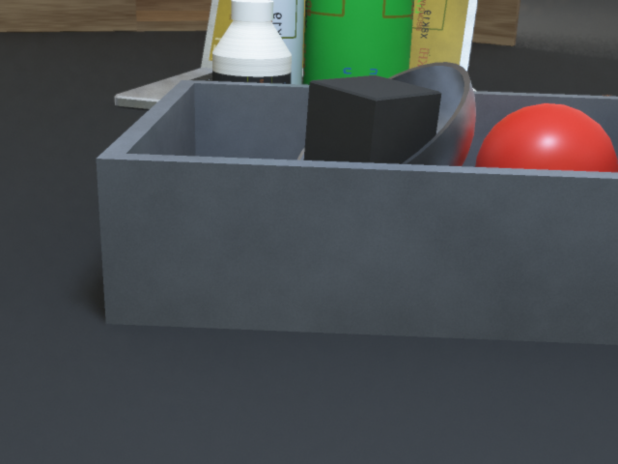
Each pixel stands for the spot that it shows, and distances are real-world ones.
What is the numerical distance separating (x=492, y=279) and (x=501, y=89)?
68.7 centimetres

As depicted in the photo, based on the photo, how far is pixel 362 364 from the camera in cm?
32.3

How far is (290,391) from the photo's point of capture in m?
0.301

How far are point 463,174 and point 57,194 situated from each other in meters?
0.302

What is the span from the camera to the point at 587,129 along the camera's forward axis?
423 millimetres

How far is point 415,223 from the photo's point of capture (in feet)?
1.083

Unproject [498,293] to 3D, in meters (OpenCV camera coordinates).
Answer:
(0.081, 0.026, 0.340)

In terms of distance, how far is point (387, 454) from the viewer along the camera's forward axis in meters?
0.266

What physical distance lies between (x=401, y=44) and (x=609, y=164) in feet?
0.808

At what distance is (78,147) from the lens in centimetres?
63.9

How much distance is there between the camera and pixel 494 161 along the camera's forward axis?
43.2 cm

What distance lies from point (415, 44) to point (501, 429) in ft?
2.291

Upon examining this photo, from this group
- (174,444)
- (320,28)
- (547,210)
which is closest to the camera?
(174,444)

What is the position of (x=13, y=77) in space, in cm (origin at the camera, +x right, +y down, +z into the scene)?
(-35.0, -18.2, 93.7)

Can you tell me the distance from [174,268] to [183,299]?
1.5 cm

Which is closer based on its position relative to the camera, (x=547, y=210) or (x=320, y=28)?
(x=547, y=210)

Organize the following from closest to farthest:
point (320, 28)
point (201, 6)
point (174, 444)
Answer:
1. point (174, 444)
2. point (320, 28)
3. point (201, 6)

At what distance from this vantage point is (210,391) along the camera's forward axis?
0.300 metres

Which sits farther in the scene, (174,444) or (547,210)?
(547,210)

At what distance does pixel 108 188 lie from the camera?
328 millimetres

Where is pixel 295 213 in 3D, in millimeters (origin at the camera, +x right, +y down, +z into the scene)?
(-5, -8, 330)

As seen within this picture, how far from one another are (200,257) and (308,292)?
1.92 inches
